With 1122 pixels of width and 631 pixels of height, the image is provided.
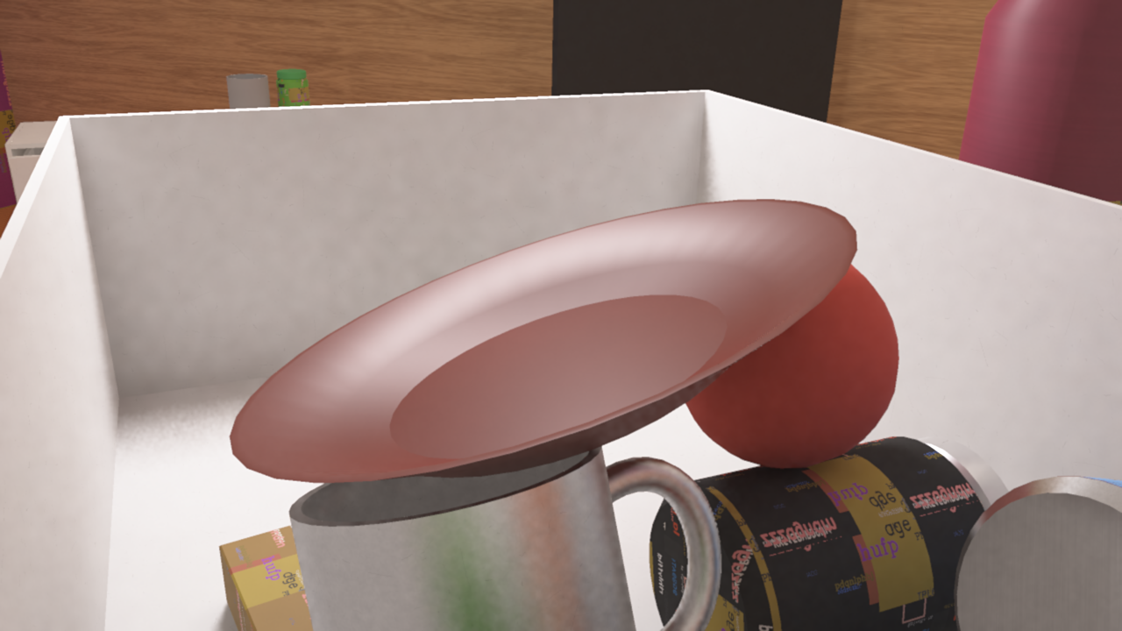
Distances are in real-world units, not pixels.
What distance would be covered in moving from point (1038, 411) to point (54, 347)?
407mm

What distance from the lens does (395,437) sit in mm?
272

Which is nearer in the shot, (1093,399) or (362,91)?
(1093,399)

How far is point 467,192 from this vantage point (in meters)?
0.587

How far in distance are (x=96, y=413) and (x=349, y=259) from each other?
0.183m

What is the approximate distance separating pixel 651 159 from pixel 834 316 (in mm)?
347

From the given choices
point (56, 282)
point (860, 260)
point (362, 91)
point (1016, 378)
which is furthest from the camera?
point (362, 91)

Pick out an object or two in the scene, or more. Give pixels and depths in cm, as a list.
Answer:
- jar [836, 540]: 31.1 cm

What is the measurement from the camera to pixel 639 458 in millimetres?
261

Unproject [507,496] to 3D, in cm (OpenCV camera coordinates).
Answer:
(-1.2, 4.0, 20.1)

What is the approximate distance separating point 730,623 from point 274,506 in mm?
242

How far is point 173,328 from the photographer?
0.545 metres

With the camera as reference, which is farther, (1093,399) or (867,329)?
(1093,399)

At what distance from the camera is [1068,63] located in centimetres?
41.3

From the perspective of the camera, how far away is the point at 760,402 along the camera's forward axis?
0.304 meters

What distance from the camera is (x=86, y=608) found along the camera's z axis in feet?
1.077

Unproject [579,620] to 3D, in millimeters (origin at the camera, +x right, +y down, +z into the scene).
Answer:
(4, 70, 210)

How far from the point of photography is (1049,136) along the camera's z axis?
426 mm
